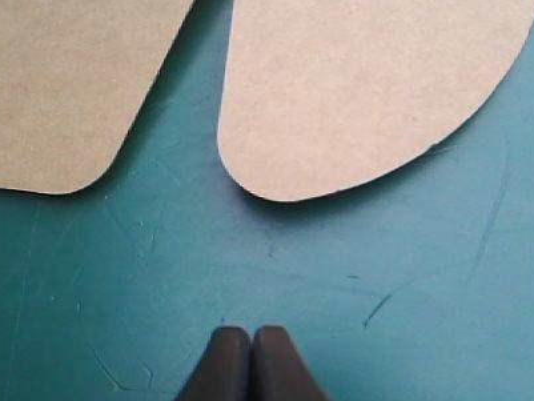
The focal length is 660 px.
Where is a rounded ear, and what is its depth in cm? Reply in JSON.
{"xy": [377, 60], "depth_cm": 20.4}
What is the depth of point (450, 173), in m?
0.198
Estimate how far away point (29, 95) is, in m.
0.222
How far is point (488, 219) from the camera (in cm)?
19.3
